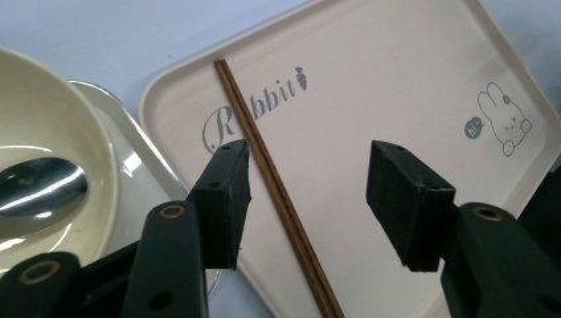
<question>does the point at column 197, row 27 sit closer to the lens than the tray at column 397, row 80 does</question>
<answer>Yes.</answer>
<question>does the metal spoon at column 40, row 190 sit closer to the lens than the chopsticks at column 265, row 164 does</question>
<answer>Yes.</answer>
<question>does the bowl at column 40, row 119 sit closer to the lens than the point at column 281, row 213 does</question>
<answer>Yes.</answer>
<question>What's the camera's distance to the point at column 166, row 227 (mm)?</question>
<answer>66</answer>
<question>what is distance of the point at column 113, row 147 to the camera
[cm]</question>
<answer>11.7</answer>
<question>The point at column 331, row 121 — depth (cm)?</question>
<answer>23.4</answer>
